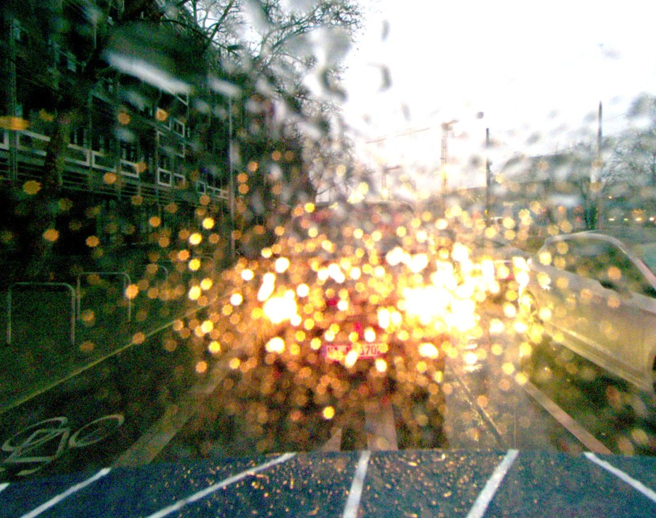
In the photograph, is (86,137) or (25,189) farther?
(86,137)

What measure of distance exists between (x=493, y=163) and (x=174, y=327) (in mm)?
33558

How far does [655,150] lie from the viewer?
186 ft

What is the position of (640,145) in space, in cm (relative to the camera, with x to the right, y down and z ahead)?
(4134, -1495, 5263)

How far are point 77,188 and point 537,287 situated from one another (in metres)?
23.5

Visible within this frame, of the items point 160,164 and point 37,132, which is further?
point 160,164

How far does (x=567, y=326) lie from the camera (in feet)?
14.3

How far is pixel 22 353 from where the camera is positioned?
6524mm

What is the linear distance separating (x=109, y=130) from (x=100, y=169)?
4229 millimetres

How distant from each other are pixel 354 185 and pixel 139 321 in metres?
56.2

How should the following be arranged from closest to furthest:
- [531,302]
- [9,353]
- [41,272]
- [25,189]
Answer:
[531,302] → [9,353] → [41,272] → [25,189]

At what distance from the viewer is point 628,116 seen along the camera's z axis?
62.4 meters

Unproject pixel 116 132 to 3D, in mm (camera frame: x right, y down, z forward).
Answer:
(-11216, -6901, 24293)

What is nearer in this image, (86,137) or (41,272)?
(41,272)

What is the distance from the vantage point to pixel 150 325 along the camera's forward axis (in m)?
8.37

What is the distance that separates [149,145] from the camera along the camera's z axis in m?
30.7

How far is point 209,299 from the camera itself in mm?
11802

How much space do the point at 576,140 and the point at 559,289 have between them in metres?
73.9

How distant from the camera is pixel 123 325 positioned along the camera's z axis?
8263 millimetres

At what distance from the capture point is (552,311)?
15.5ft

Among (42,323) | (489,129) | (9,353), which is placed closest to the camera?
(9,353)

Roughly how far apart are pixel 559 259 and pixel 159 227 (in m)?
31.6

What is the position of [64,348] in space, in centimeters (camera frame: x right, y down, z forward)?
(-340, 115, 614)
